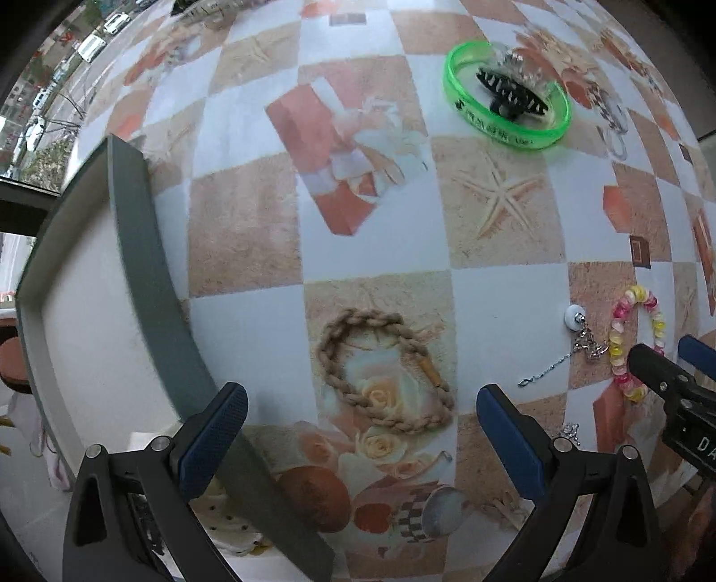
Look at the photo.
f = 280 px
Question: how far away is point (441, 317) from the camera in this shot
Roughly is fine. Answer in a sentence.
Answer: Point (441, 317) has a depth from the camera of 0.11 metres.

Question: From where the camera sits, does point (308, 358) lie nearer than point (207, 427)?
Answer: No

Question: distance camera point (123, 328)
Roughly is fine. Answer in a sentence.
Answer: The distance from the camera to point (123, 328) is 0.12 metres.

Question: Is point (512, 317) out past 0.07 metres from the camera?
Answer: Yes

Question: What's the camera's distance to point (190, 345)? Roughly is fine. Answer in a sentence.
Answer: The scene depth at point (190, 345) is 0.11 metres.

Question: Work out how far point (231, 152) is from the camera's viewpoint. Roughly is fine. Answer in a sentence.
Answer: The scene depth at point (231, 152) is 0.12 metres.

